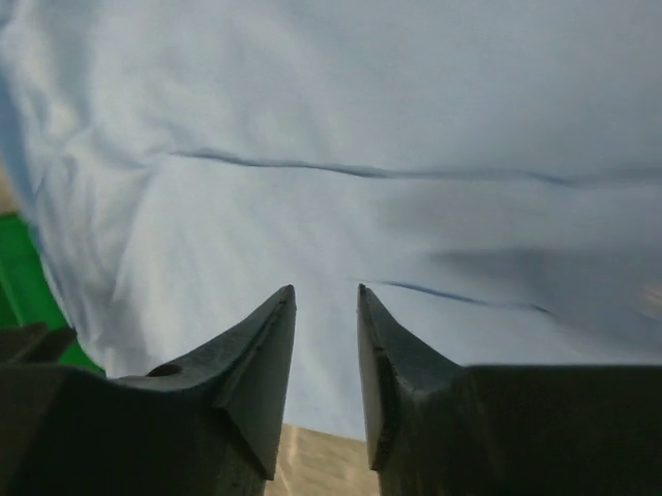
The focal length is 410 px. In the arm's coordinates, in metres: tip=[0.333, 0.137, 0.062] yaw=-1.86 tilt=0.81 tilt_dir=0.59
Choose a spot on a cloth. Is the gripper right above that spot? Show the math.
Cloth: at (453, 155)
Where the gripper would land: (400, 252)
Offset right in the image ≈ 0.021 m
Offset up in the image ≈ 0.047 m
Image right, in the arm's axes = (cos(yaw), sin(yaw)) = (cos(-1.86), sin(-1.86)) = (-0.285, -0.958)
Image up, in the arm's axes = (-sin(yaw), cos(yaw)) = (0.958, -0.285)
Move = offset right × image right + offset up × image up = 0.021 × (-0.285, -0.958) + 0.047 × (0.958, -0.285) = (0.039, -0.034) m
New position = tip + move = (0.333, 0.137) + (0.039, -0.034) = (0.372, 0.103) m
Distance to move = √(0.039² + (-0.034)²) = 0.052 m
Lined up (within 0.02 m)? 0.052 ≥ 0.02, so no
